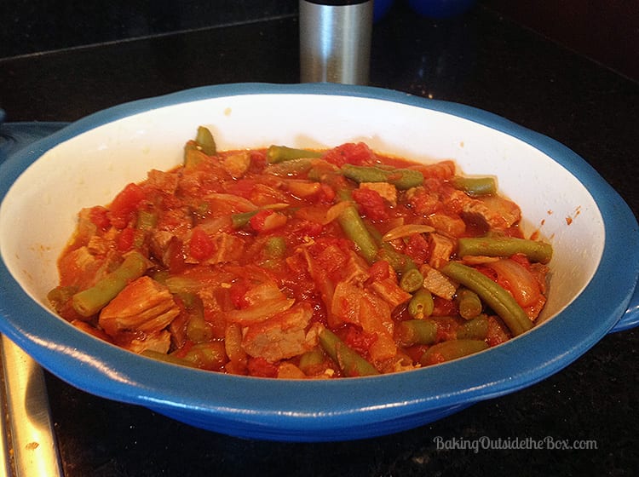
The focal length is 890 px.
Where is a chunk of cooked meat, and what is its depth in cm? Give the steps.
Pixel: (140, 308)
Edges: (98, 321), (172, 298)
Size in the image = sqrt((172 - 98)^2 + (321 - 298)^2) = 77 px
Physical size: about 3.3 cm
Depth = focal length * physical size / size in the image = 890 * 3.3 / 77 = 38.1 cm
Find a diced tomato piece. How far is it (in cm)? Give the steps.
Pixel: (350, 154)
Edges: (324, 156), (372, 153)
Size in the image = sqrt((372 - 324)^2 + (156 - 153)^2) = 48 px
Physical size: about 2.7 cm
Depth = focal length * physical size / size in the image = 890 * 2.7 / 48 = 50.1 cm
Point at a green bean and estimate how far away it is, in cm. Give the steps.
Pixel: (504, 248)
Edges: (457, 244), (551, 250)
Size in the image = sqrt((551 - 457)^2 + (250 - 244)^2) = 94 px
Physical size: about 4.4 cm
Depth = focal length * physical size / size in the image = 890 * 4.4 / 94 = 41.7 cm
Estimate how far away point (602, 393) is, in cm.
39.9
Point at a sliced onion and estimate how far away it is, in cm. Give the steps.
Pixel: (517, 280)
Edges: (497, 261), (536, 301)
Size in the image = sqrt((536 - 497)^2 + (301 - 261)^2) = 56 px
Physical size: about 2.5 cm
Depth = focal length * physical size / size in the image = 890 * 2.5 / 56 = 39.7 cm
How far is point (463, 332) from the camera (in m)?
0.39
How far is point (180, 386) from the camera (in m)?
0.31
